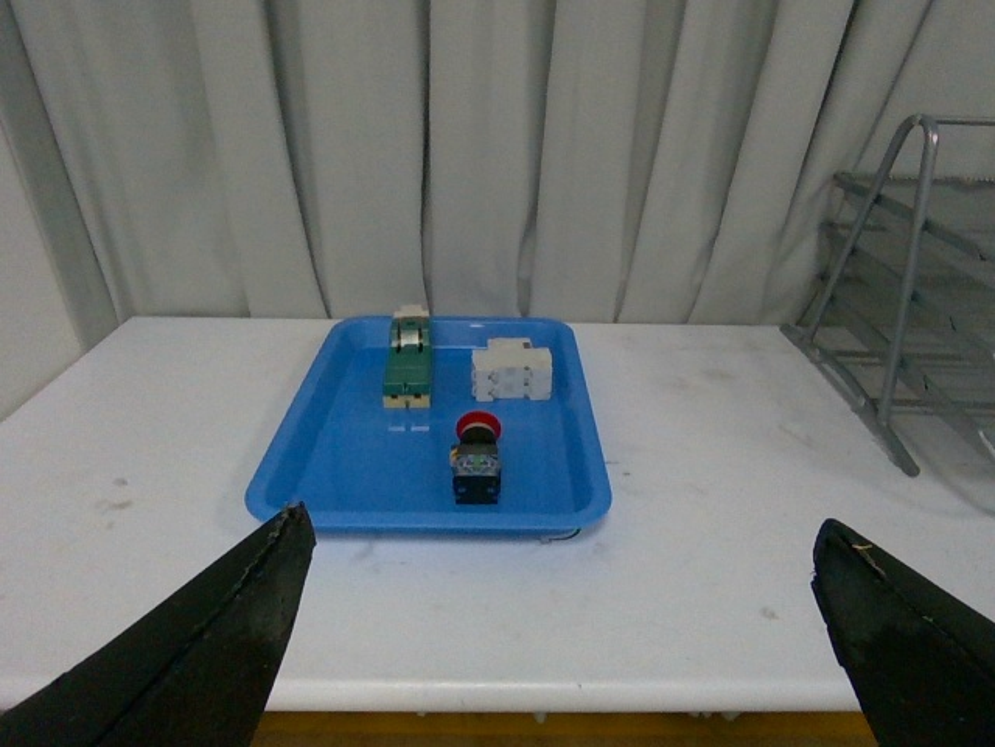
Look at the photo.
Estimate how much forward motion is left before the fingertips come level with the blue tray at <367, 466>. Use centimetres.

34.3

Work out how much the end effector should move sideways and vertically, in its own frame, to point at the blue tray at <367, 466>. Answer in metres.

left by 0.118 / down by 0.255

